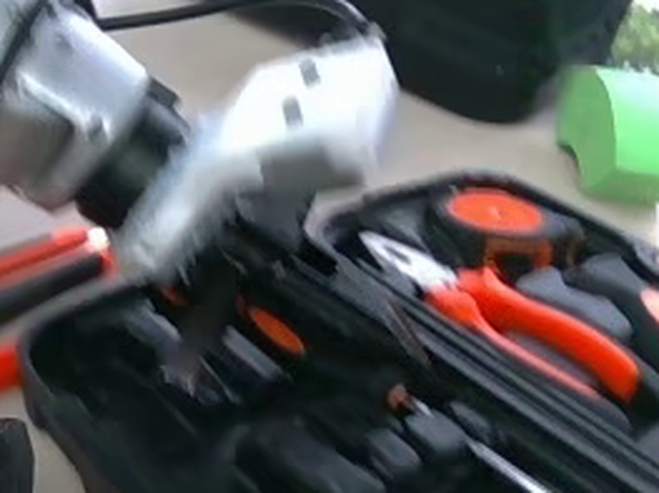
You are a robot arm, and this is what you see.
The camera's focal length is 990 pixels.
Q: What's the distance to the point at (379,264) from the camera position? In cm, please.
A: 39.2
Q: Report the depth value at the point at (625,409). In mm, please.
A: 355
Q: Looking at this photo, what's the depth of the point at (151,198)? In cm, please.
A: 32.3
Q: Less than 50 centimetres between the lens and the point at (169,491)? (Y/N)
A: Y
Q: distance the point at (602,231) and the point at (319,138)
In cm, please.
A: 19.2
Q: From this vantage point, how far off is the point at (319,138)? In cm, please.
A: 31.6
